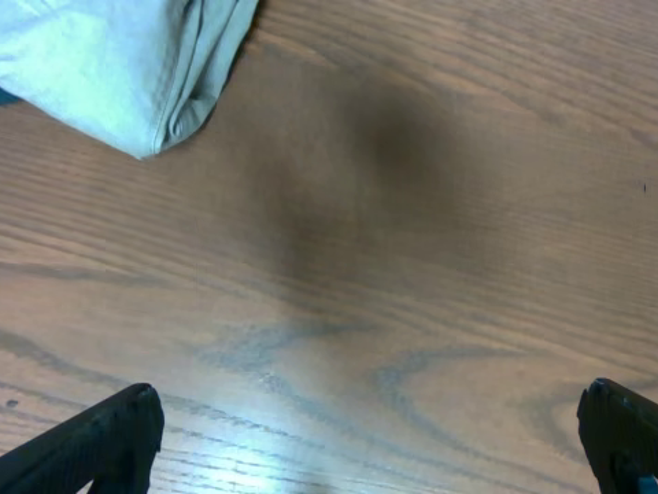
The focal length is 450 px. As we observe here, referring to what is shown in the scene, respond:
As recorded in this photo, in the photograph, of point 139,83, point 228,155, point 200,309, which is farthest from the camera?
point 228,155

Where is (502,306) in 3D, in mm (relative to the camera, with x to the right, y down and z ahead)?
(122, 42, 304)

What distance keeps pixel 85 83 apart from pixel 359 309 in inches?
8.34

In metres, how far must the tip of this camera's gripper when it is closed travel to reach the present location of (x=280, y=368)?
0.206

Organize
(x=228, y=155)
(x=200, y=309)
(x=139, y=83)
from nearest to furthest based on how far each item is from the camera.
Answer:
(x=139, y=83)
(x=200, y=309)
(x=228, y=155)

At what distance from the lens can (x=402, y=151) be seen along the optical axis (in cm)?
32.4

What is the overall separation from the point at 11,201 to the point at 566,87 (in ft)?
1.343

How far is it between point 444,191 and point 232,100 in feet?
0.547

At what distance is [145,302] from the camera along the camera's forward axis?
0.298 metres

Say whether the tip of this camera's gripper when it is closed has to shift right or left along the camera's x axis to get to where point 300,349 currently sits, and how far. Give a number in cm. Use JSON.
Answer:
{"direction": "left", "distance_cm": 2.6}

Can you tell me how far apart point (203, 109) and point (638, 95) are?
0.341 m

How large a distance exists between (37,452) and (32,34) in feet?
0.895

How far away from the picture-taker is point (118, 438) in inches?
3.26

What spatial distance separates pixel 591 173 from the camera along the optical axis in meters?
0.326

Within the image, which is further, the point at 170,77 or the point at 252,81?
the point at 252,81

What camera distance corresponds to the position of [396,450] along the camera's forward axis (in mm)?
284

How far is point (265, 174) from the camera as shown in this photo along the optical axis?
318 millimetres

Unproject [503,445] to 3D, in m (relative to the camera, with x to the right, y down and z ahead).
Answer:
(0.117, 0.132, 0.285)

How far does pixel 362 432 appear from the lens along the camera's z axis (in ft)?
0.937

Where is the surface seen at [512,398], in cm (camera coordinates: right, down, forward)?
(12.5, 10.3, 29.1)

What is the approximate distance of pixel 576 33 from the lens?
35.0 centimetres

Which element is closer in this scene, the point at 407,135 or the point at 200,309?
the point at 200,309

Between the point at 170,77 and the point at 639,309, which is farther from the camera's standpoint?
the point at 639,309

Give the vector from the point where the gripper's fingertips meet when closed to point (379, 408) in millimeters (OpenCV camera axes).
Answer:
(25, 71, 194)

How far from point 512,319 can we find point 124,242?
26.8 centimetres

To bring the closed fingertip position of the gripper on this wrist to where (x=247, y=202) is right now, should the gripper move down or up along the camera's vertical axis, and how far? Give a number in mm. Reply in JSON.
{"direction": "up", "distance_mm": 65}

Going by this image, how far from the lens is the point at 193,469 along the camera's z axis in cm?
27.9
